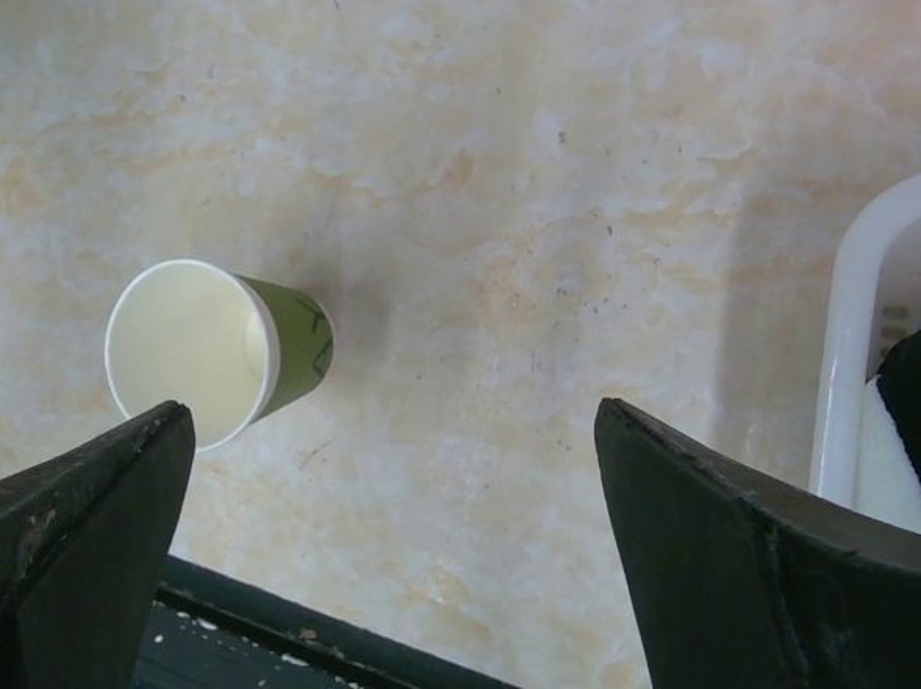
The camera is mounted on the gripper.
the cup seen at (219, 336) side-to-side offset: left: 4.1 inches
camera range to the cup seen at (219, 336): 15.1 inches
